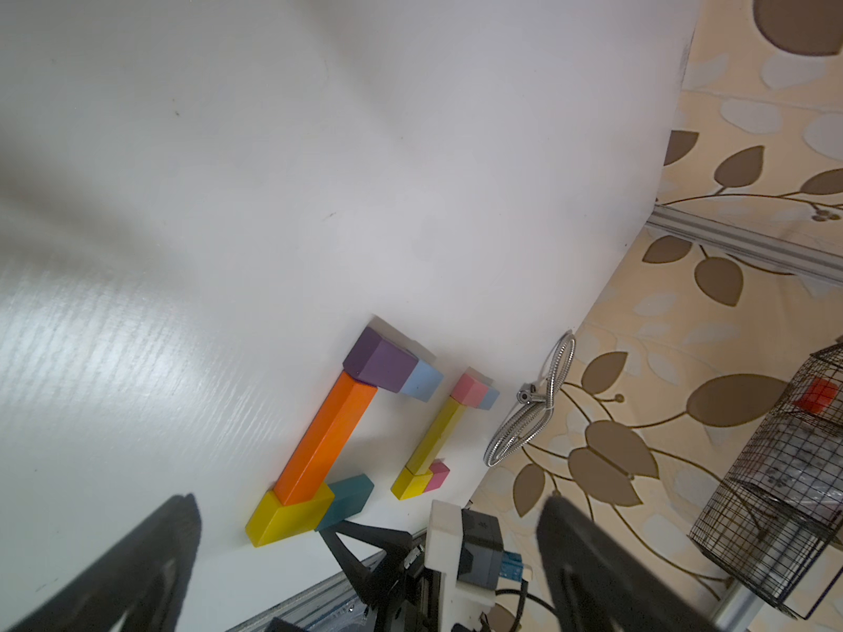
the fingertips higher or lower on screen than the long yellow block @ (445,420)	lower
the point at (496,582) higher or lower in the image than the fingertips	lower
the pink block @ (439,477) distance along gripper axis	0.255 metres
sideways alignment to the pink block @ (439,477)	0.090 metres right
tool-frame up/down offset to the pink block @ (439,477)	0.292 metres down
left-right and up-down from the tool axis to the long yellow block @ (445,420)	0.082 metres right, then 0.179 metres down
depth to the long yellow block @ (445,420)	0.381 metres
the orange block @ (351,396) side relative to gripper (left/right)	left
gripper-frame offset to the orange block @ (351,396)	0.012 metres left, then 0.057 metres down, then 0.116 metres forward
